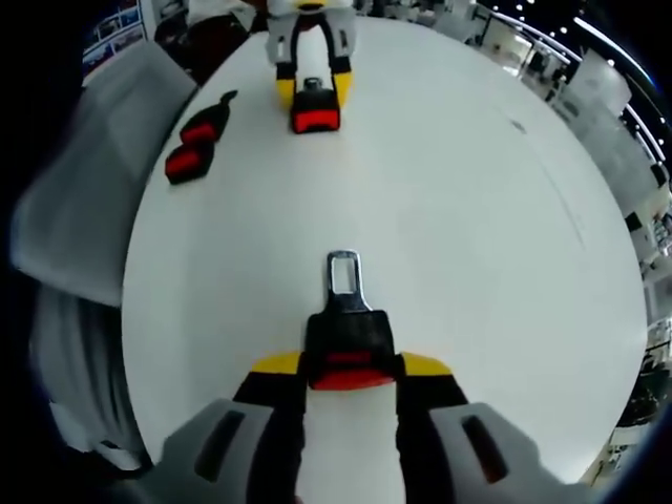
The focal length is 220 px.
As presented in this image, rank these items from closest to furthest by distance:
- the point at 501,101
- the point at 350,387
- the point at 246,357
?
the point at 350,387 → the point at 246,357 → the point at 501,101

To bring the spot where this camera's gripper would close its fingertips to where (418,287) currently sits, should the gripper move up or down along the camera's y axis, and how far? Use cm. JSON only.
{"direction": "up", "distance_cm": 3.9}

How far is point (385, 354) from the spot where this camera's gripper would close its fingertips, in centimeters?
2.6

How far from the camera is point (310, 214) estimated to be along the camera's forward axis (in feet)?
0.574

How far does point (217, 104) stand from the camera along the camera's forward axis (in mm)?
206

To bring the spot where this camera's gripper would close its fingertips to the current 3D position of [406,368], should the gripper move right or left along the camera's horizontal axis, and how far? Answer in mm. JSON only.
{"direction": "right", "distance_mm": 25}

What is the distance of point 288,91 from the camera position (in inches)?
7.50

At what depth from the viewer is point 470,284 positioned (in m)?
0.160

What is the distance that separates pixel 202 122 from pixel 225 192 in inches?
4.15

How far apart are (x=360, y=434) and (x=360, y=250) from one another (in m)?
0.136

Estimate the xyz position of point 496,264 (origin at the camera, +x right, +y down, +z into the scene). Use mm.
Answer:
(139, 6, 168)

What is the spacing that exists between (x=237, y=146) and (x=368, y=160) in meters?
0.145

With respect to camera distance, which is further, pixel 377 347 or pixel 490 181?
pixel 490 181

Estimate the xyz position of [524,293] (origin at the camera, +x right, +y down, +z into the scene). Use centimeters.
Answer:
(17.4, 3.5, 15.9)

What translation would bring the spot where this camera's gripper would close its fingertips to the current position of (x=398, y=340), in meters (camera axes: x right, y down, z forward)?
(0.034, -0.004, 0.017)

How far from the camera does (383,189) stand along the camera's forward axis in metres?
0.188

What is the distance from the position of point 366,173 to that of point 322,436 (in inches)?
8.58

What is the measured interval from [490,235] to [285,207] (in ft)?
0.625

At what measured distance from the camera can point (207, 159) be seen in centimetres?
17.7

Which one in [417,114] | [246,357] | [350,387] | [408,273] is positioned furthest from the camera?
[417,114]

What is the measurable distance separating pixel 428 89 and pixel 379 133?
200mm

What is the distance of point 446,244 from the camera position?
172 millimetres

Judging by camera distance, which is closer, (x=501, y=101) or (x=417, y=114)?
(x=417, y=114)

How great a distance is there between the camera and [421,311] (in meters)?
0.151

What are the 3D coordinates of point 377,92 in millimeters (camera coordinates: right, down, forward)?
(50, -243, 260)

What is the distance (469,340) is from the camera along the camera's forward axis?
14.3 cm

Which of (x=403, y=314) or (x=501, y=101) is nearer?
(x=403, y=314)
